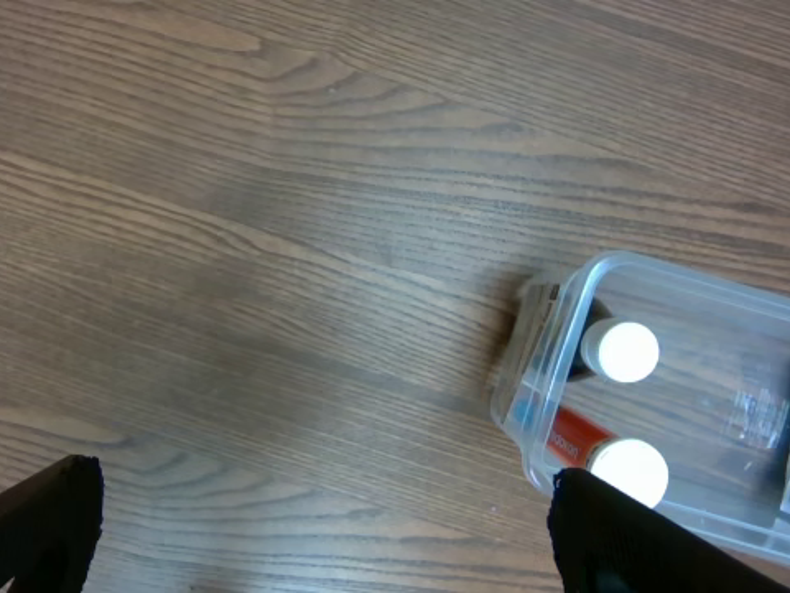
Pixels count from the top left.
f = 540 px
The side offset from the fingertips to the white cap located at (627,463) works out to 134 mm right.
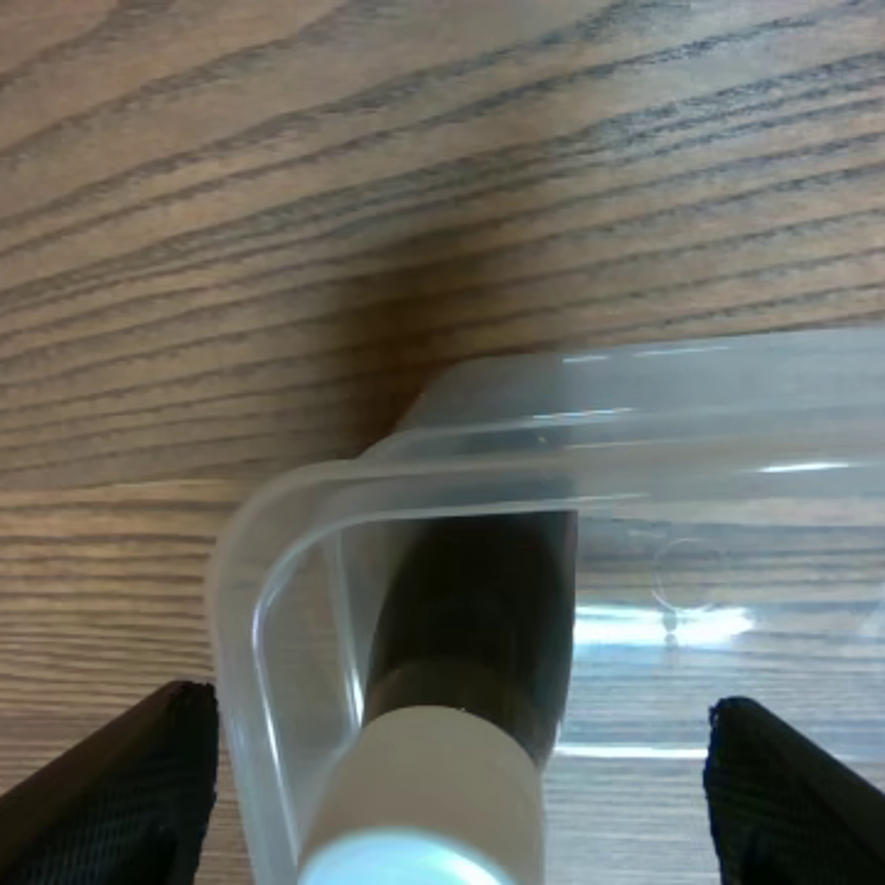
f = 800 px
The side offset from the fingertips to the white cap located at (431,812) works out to 2 mm left.
